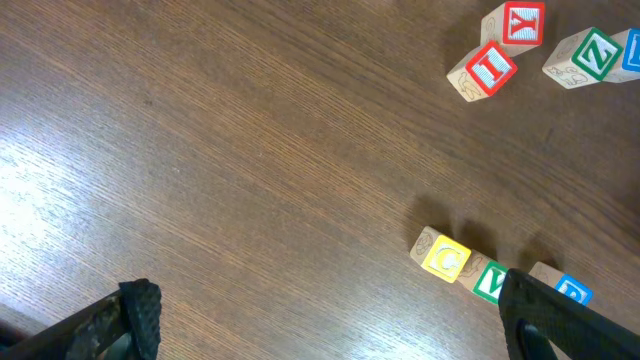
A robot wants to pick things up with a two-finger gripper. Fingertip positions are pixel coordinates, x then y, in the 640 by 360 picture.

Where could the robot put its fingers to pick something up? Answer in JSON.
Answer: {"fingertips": [[426, 277], [447, 223]]}

